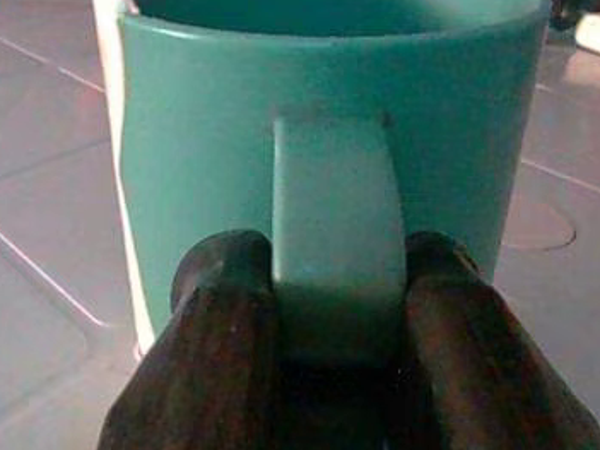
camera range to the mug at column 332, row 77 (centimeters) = 10
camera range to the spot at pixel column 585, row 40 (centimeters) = 51
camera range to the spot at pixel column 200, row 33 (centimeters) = 10
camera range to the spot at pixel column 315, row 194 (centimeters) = 8
